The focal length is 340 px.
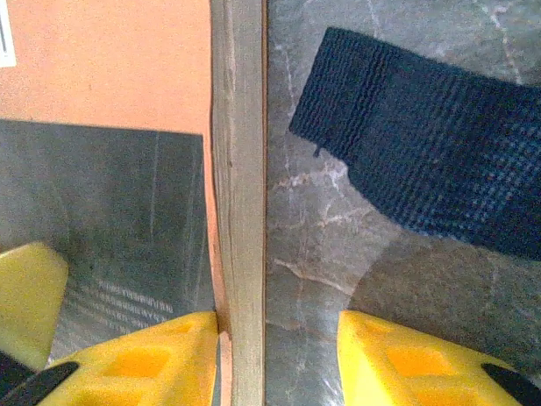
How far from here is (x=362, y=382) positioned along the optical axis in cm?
7.0

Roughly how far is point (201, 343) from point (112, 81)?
0.276 ft

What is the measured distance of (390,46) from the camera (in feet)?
0.221

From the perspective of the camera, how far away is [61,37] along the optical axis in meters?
0.112

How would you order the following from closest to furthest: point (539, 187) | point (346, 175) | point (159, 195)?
point (539, 187)
point (346, 175)
point (159, 195)

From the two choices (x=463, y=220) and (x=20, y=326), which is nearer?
(x=463, y=220)

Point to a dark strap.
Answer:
[432,166]

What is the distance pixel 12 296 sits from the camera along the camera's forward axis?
3.96 inches

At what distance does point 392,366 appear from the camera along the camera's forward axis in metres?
0.063

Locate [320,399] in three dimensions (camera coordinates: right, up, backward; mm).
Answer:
(15, -59, -103)

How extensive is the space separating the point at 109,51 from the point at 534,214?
118 mm

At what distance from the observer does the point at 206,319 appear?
0.273 feet

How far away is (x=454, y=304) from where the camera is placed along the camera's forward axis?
76mm

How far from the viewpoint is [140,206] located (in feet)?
0.392

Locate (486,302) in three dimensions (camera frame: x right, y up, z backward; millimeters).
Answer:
(46, -22, -72)

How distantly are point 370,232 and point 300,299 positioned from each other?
3.0 centimetres

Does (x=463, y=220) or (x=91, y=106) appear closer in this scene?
(x=463, y=220)

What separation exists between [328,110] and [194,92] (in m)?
0.040
